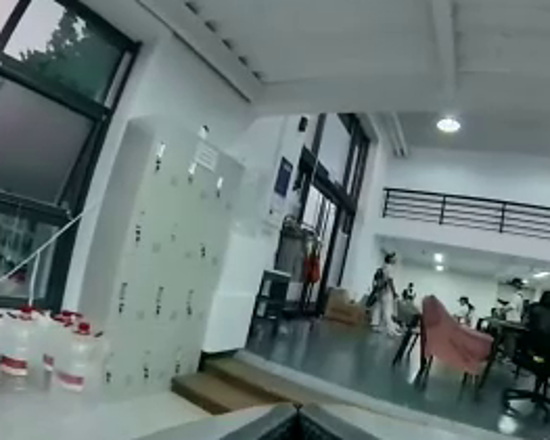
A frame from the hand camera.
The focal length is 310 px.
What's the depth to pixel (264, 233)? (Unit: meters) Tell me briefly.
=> The camera is 3.64 m from pixel (264, 233).
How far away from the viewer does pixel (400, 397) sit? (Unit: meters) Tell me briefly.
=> Around 2.12 m.
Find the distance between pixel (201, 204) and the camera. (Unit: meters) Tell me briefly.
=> Roughly 2.21 m.
